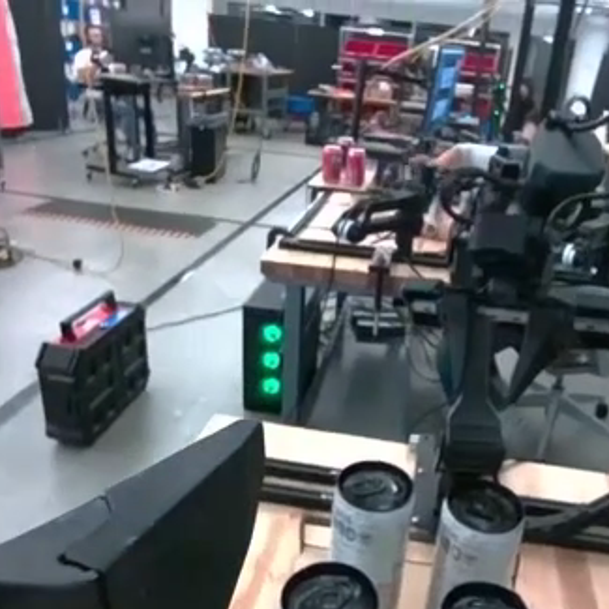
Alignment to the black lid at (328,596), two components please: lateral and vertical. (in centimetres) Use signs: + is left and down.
[+4.9, +19.1]
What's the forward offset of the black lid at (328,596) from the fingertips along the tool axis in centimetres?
17.0
